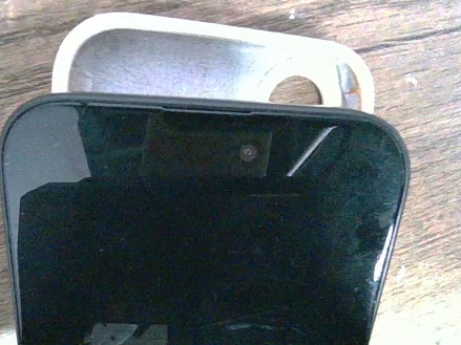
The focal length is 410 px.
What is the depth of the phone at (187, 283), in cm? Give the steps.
Real size ≈ 7.2 cm
Edges: (15, 283), (382, 283)
Size in the image = 382 − 15 = 367 px
Distance from the camera = focal length × real size / size in the image = 410 × 7.2 / 367 = 8.0 cm
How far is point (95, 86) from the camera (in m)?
0.10
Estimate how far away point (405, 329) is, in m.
0.15
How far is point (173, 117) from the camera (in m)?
0.07
